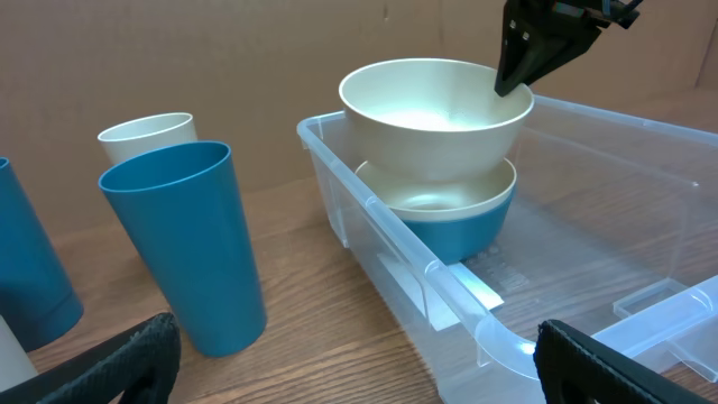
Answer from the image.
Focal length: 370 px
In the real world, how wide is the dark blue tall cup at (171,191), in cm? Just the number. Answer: 7.6
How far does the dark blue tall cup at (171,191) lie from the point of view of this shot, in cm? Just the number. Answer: 23.0
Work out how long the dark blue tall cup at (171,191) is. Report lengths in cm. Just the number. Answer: 17.8
